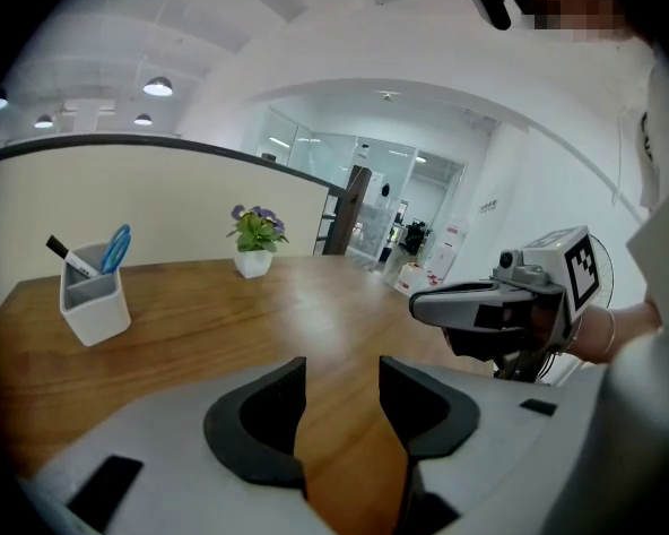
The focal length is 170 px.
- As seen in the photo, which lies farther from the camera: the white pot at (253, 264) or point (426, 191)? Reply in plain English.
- It's point (426, 191).
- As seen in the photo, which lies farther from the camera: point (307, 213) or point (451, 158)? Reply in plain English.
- It's point (451, 158).
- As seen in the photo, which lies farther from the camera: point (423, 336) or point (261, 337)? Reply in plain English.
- It's point (423, 336).
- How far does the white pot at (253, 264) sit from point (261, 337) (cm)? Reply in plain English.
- That's roughly 17 cm.
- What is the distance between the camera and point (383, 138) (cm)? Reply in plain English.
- 281 cm, roughly.
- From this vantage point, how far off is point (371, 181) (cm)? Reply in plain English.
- Somewhere near 323 cm.
